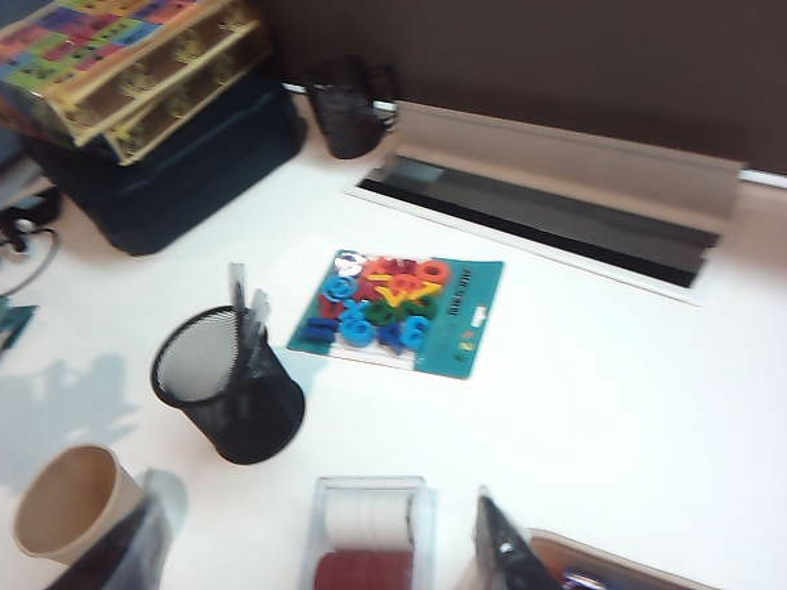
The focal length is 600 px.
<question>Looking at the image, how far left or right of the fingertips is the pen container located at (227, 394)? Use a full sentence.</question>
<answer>The side-to-side move that centers the gripper on the pen container located at (227, 394) is 3.8 in to the left.</answer>
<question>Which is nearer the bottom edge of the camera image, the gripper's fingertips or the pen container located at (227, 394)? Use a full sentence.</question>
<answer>The gripper's fingertips are nearer the bottom of the camera image than the pen container located at (227, 394).</answer>
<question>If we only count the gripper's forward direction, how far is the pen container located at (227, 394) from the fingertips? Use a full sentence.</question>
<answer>Along the gripper's pointing direction, the pen container located at (227, 394) lies ahead of the fingertips by 9.6 in.</answer>
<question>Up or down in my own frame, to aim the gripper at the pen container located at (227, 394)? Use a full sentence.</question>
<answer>To aim directly at the pen container located at (227, 394), the end effector must shift, in its own frame, down.</answer>
